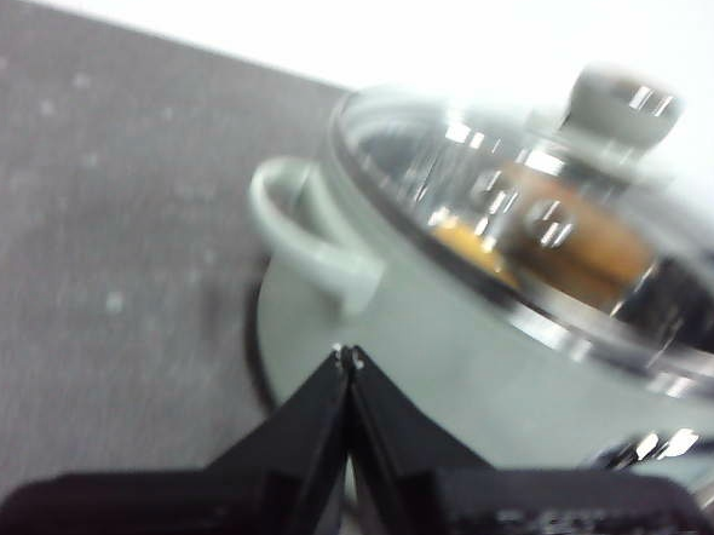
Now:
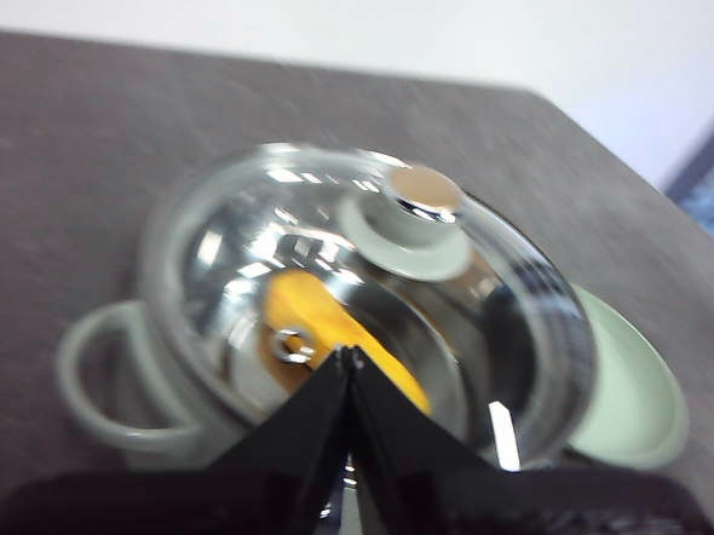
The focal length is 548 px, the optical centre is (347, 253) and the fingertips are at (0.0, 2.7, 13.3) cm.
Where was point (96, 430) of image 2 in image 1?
[285, 244]
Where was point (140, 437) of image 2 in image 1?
[326, 260]
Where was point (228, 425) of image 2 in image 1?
[419, 265]
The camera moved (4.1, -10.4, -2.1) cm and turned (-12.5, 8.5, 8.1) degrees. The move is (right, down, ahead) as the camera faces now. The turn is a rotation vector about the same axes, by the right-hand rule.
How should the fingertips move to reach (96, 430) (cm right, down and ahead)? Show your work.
Match in image 1: (285, 244)
Lens distortion: small
Corrected for the turn = (285, 244) rotated by (12.5, -8.5, -8.1) degrees = (188, 136)
Disparity in y = 136 - 430 = -294 px
Pixels from centre = 136 - 253 = -117 px
Depth = (focal length × move down - pixels from centre × move ahead) / disparity = (548 × (-10.4) - (-117) × (-2.1)) / (-294) = (-5699.2 - 245.7) / (-294) = -5944.9 / (-294) = 20.2 cm
Right of the camera = (x - centre x) × depth / focal length = (96 - 347) × 20.2 / 548 = -9.3 cm
Down from the camera = (y - centre y) × depth / focal length = (430 - 253) × 20.2 / 548 = 6.5 cm
From the fingertips = (right, down, depth) - fingertips = (-9.3, 6.5, 20.2) - (0.0, 2.7, 13.3) = (-9.3, 3.8, 6.9) cm
Would the fingertips close on that exact spot? no
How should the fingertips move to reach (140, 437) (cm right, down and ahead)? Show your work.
Match in image 1: (326, 260)
Lens distortion: small
Corrected for the turn = (326, 260) rotated by (12.5, -8.5, -8.1) degrees = (235, 147)
Disparity in y = 147 - 437 = -290 px
Pixels from centre = 147 - 253 = -106 px
Depth = (focal length × move down - pixels from centre × move ahead) / disparity = (548 × (-10.4) - (-106) × (-2.1)) / (-290) = (-5699.2 - 222.6) / (-290) = -5921.8 / (-290) = 20.4 cm
Right of the camera = (x - centre x) × depth / focal length = (140 - 347) × 20.4 / 548 = -7.7 cm
Down from the camera = (y - centre y) × depth / focal length = (437 - 253) × 20.4 / 548 = 6.8 cm
From the fingertips = (right, down, depth) - fingertips = (-7.7, 6.8, 20.4) - (0.0, 2.7, 13.3) = (-7.7, 4.1, 7.1) cm
Would the fingertips close on that exact spot? no
